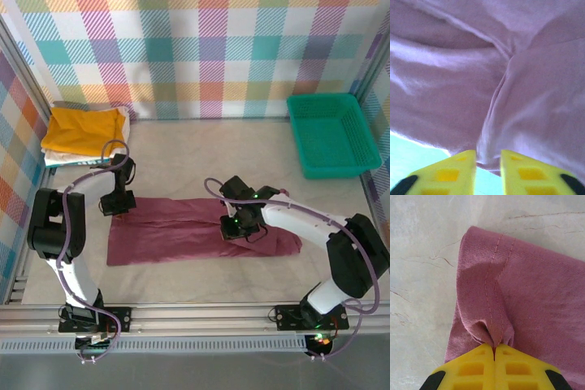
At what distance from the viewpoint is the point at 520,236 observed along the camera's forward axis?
8.1cm

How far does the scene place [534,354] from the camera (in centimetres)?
9.6

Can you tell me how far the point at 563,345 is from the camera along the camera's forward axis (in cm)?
9.1

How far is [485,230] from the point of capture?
0.270 feet

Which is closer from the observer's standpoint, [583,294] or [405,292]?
[583,294]

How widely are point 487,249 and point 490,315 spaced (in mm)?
35

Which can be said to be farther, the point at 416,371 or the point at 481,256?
the point at 416,371

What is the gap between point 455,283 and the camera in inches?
3.68

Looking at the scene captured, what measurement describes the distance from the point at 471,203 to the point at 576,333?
0.297ft

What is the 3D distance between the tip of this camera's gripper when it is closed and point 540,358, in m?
0.029

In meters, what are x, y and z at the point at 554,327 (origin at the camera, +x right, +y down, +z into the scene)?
(0.038, 0.020, 0.089)

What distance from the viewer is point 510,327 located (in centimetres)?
8.9

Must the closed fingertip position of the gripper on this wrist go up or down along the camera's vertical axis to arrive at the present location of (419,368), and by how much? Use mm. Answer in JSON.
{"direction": "down", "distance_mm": 20}

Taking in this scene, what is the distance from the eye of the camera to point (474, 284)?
0.086m

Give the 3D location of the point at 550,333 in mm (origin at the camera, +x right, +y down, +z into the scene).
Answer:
(36, 24, 90)

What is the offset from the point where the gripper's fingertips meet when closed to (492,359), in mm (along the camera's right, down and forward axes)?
(-2, -5, -21)

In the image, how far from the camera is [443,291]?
0.096 m

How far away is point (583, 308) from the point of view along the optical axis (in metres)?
0.083

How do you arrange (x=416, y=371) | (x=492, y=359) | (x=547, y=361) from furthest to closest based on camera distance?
(x=416, y=371)
(x=547, y=361)
(x=492, y=359)

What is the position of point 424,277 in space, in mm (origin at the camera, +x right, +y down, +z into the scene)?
(-37, -9, 95)

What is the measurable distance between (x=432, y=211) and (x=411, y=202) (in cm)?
1.2

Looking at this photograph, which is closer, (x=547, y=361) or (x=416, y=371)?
(x=547, y=361)

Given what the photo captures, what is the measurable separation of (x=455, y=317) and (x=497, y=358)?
0.039 meters

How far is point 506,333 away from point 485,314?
1.6 cm

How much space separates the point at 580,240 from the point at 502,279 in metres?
0.043

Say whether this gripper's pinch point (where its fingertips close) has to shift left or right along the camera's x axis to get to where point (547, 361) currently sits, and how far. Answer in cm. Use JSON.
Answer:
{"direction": "right", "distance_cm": 3.2}

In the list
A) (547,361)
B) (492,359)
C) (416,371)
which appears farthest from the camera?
(416,371)
